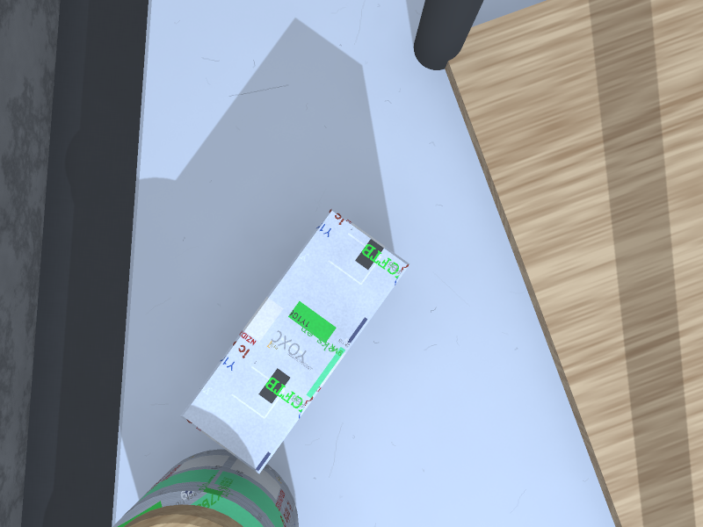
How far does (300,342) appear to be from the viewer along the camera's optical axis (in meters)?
0.262

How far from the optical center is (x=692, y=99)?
1.059 ft

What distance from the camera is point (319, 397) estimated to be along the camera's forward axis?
32.9cm

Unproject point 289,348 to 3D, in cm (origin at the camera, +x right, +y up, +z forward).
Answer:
(-2.1, -2.9, 26.2)

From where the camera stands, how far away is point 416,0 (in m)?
0.336

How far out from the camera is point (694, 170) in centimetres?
32.2

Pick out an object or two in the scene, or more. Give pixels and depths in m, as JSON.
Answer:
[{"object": "box", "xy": [294, 340], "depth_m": 0.262}]

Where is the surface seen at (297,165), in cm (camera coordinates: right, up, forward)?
(-2.3, 4.2, 33.3)

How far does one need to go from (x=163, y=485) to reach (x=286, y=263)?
10.5 centimetres

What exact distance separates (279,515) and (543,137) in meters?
0.183

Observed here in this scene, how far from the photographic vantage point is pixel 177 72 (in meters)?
0.334

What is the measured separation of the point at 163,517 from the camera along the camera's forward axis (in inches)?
9.26

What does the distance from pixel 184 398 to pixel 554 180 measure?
0.590 feet

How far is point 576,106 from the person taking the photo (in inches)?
12.69

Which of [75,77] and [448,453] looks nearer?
[448,453]

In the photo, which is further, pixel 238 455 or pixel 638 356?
pixel 638 356

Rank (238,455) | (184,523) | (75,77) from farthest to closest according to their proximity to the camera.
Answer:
(75,77)
(238,455)
(184,523)

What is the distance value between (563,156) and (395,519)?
16.8cm
